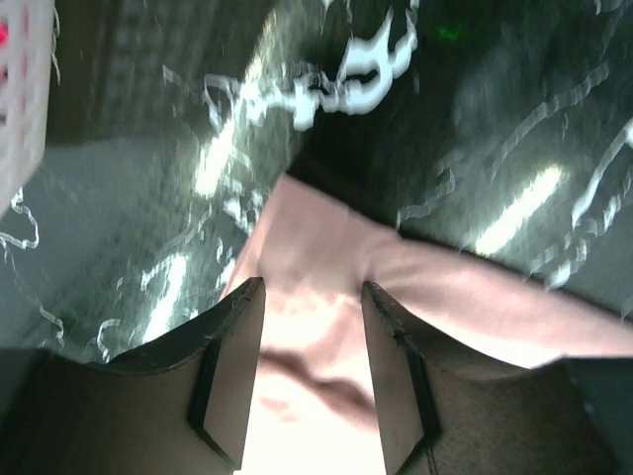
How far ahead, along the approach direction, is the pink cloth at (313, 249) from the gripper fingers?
about 0.8 cm
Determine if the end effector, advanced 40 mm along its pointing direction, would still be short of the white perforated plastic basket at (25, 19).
no
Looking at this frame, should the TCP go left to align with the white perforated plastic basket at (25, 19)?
yes
